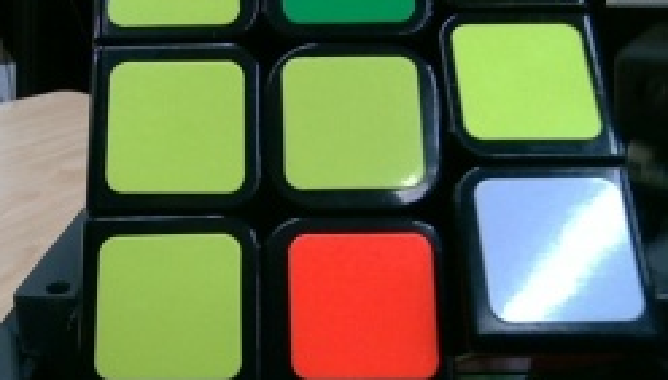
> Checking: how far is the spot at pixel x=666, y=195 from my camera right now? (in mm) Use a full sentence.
The spot at pixel x=666, y=195 lies at roughly 188 mm from the camera.
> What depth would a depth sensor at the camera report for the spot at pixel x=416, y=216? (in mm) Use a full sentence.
The z-distance from the camera to the spot at pixel x=416, y=216 is 74 mm.
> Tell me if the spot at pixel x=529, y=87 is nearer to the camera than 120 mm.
Yes
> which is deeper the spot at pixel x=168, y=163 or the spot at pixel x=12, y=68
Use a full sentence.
Between the spot at pixel x=168, y=163 and the spot at pixel x=12, y=68, the object deeper in the scene is the spot at pixel x=12, y=68.
